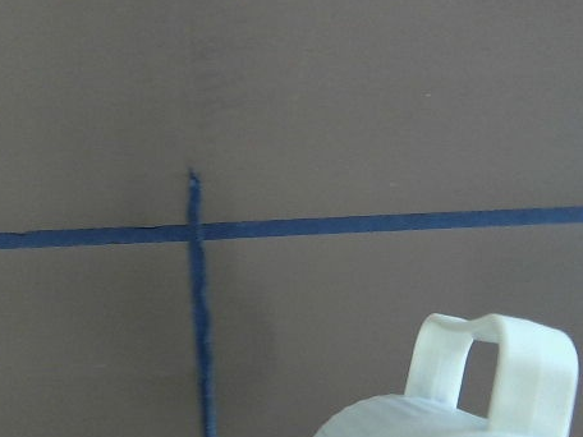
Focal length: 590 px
Query: Find the depth of the spot at pixel x=430, y=343. Don't use digits.
Result: twenty-three centimetres
Query: How long would a straight line from the spot at pixel x=431, y=408 to the spot at pixel x=290, y=303 be? Don't use digits.
Result: sixteen centimetres
Query: How far apart, point to point, are the spot at pixel x=32, y=50 and the spot at pixel x=490, y=146? Don't use digits.
Result: twenty-eight centimetres
Query: Give me the depth of the spot at pixel x=425, y=35. Don't use digits.
Result: thirty-eight centimetres
Query: What distance is the spot at pixel x=32, y=50 from the camera at? Don't use digits.
Result: thirty-six centimetres
Query: Measured from the camera, is the spot at pixel x=431, y=408 farther than the spot at pixel x=290, y=303? Answer yes or no.
Result: no
Query: From the viewpoint of this shot, is the spot at pixel x=365, y=367 under 27 centimetres away? Answer yes or no.
Result: no
